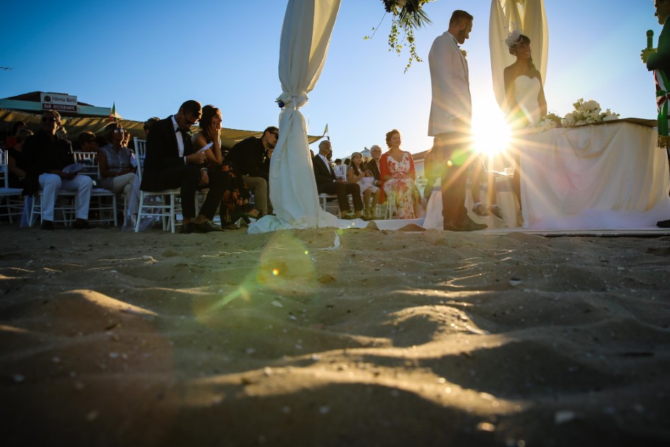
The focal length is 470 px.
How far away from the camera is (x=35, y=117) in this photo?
37.7 feet

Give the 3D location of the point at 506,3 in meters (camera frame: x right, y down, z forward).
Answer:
(2.35, -2.99, 6.27)

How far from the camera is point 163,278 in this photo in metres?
2.14

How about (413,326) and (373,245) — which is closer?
(413,326)

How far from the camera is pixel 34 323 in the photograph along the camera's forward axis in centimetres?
131

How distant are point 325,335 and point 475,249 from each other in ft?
6.22

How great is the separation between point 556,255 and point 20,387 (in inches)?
102

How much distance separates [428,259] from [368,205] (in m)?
7.28

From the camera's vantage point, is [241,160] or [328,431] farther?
[241,160]

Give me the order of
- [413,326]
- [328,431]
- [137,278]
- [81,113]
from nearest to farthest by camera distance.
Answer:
[328,431] < [413,326] < [137,278] < [81,113]

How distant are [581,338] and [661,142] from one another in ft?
13.3

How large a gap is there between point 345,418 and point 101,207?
7.51 meters

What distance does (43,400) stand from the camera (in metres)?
0.85

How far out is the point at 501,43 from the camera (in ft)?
20.4

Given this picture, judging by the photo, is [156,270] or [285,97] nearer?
[156,270]

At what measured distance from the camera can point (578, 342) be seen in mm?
1143

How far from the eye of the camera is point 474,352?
109 centimetres

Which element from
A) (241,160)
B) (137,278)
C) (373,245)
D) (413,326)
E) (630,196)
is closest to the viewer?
(413,326)

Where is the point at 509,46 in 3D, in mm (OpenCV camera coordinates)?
(2002, -2034, 5278)

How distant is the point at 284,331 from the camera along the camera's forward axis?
1.30m

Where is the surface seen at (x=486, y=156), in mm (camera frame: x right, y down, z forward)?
(1827, -809, 5552)

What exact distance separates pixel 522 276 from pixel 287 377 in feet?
4.56

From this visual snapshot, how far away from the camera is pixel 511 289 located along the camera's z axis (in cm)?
175
